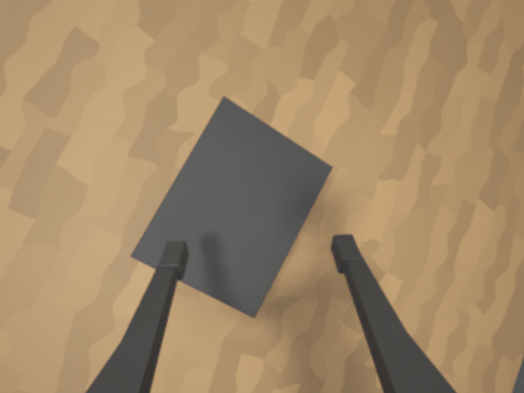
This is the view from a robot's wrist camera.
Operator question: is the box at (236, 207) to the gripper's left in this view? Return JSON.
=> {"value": true}
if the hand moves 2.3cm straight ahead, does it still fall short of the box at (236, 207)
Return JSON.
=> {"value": true}
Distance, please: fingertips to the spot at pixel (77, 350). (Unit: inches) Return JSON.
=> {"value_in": 7.0}
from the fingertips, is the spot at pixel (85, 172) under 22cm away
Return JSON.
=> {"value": true}
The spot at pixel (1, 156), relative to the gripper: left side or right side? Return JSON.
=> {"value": "left"}
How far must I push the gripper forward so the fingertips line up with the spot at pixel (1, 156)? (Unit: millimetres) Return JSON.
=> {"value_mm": 94}
